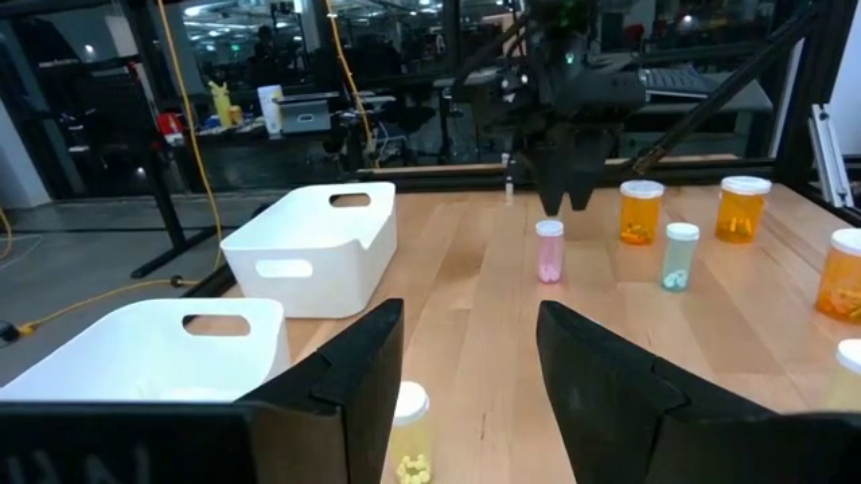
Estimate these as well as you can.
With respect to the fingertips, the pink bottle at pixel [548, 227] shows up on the right side of the frame.
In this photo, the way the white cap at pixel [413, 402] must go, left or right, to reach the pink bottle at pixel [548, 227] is right.
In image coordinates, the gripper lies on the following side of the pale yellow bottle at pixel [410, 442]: right.
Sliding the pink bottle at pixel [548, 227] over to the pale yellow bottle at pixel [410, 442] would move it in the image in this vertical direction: down.
